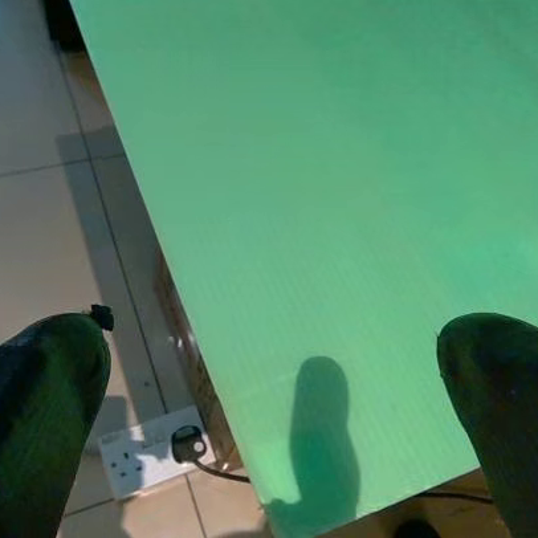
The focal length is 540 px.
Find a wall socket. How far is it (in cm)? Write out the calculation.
Pixel: (137, 455)
Endpoints: (146, 422), (165, 480)
Apparent span = √((165 − 146)² + (480 − 422)²) = 61 px
Physical span ≈ 7.9 cm
Distance from the camera = focal length × physical span / apparent span = 540 × 7.9 / 61 = 69.9 cm
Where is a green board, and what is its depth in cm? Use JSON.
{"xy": [349, 137], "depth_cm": 23.8}
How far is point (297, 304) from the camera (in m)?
0.190
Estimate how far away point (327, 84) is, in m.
0.255
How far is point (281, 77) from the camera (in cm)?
25.3
